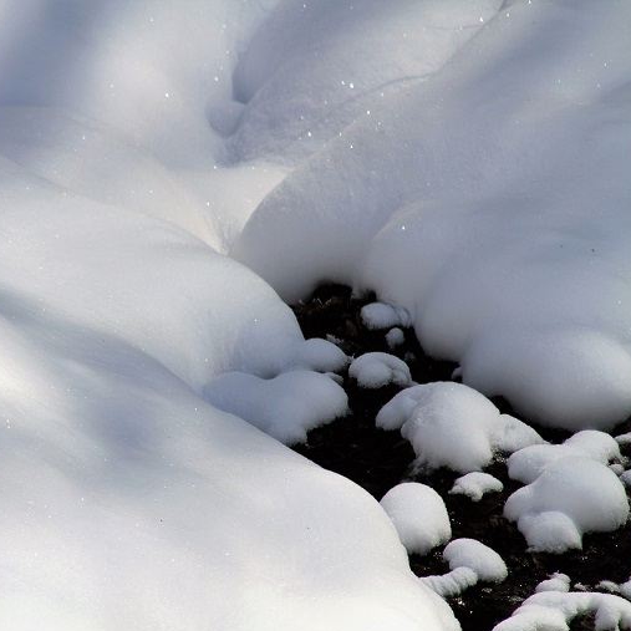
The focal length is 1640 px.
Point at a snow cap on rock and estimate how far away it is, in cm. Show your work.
Pixel: (417, 517)
Opposite edges: (395, 486), (438, 544)
Size in the image = √((438 − 395)² + (544 − 486)²) = 72 px
True size ≈ 13.3 cm
Distance from the camera = focal length × true size ÷ size in the image = 1640 × 13.3 ÷ 72 = 302.9 cm
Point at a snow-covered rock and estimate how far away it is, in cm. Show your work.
Pixel: (568, 504)
Opposite edges: (508, 518), (624, 487)
Size in the image = √((624 − 508)² + (518 − 487)²) = 120 px
True size ≈ 21.8 cm
Distance from the camera = focal length × true size ÷ size in the image = 1640 × 21.8 ÷ 120 = 297.9 cm
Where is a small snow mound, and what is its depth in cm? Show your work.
Pixel: (279, 401)
Opposite edges: (203, 393), (347, 408)
Size in the image = √((347 − 203)² + (408 − 393)²) = 145 px
True size ≈ 29.5 cm
Distance from the camera = focal length × true size ÷ size in the image = 1640 × 29.5 ÷ 145 = 333.7 cm
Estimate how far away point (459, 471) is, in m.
3.18
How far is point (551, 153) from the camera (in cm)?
361.6
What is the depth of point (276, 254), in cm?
385.9
